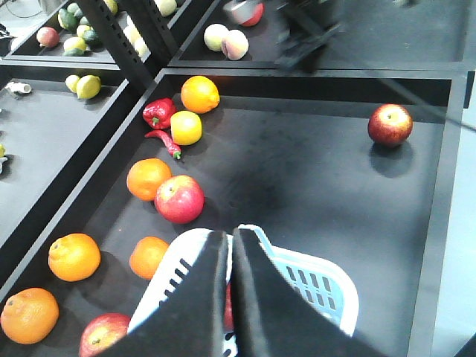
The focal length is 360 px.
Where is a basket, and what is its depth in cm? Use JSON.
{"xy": [323, 284], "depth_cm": 47.9}
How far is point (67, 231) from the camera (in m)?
0.811
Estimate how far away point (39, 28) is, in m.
1.508
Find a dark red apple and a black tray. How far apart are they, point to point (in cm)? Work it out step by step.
Dark red apple: at (390, 123), depth ≈ 65.1 cm
Black tray: at (285, 161), depth ≈ 77.2 cm
Difference across the image ≈ 18.2 cm
Depth difference = 77.2 − 65.1 = 12.1 cm
Total distance = √(difference across the image² + depth difference²) = √(18.2² + 12.1²) = 21.9 cm
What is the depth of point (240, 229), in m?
0.113
